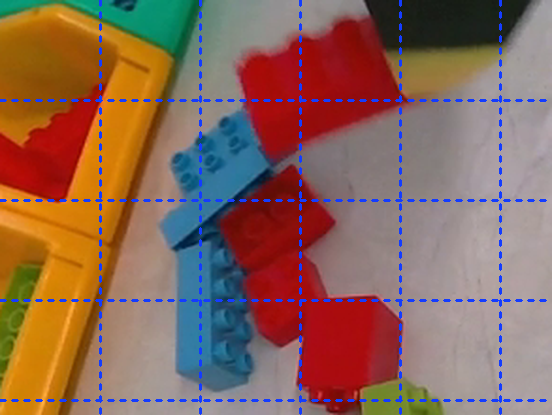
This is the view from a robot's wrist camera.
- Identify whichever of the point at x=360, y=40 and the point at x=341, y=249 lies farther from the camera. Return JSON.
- {"value": "point at x=341, y=249"}
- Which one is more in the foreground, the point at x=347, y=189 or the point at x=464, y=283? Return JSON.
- {"value": "point at x=464, y=283"}
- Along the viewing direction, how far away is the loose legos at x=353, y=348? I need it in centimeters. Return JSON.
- {"value_cm": 29.0}
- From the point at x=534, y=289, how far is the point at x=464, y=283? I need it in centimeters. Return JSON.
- {"value_cm": 3.0}
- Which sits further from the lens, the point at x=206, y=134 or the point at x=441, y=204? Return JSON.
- {"value": "point at x=206, y=134"}
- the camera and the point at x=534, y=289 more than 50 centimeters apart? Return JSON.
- {"value": false}
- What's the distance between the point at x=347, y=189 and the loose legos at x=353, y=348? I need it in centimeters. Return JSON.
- {"value_cm": 10.3}
